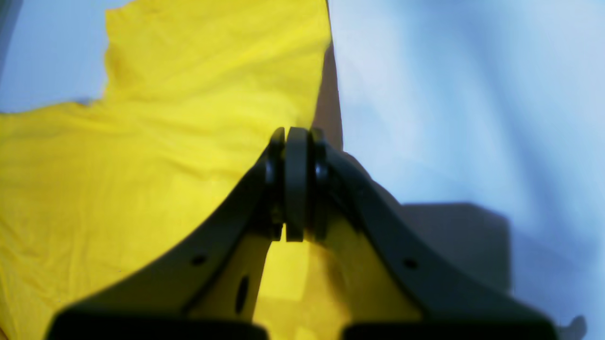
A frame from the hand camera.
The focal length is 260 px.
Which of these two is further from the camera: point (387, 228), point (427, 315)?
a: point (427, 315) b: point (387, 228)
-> b
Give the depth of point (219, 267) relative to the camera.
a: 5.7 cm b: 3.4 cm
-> a
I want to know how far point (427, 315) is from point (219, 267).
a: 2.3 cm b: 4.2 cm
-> b
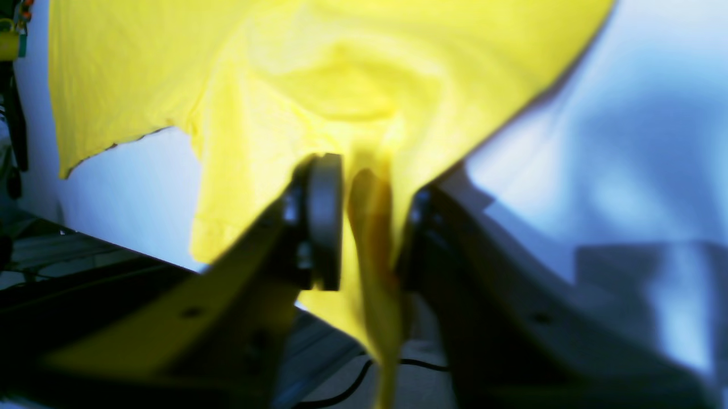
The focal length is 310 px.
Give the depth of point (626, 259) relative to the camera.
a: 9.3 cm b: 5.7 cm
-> a
